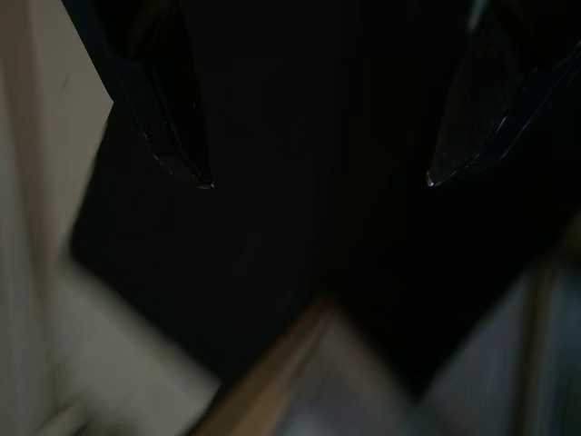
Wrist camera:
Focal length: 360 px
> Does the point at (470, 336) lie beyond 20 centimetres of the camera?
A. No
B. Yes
B. Yes
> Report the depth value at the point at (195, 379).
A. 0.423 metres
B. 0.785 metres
B. 0.785 metres
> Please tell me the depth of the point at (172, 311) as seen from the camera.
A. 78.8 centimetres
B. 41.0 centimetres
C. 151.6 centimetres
A. 78.8 centimetres
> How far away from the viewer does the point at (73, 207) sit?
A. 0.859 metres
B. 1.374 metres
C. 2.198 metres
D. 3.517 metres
A. 0.859 metres
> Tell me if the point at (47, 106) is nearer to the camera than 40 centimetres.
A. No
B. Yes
A. No
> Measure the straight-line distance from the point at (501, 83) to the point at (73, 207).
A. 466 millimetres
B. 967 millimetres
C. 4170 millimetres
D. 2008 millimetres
B. 967 millimetres
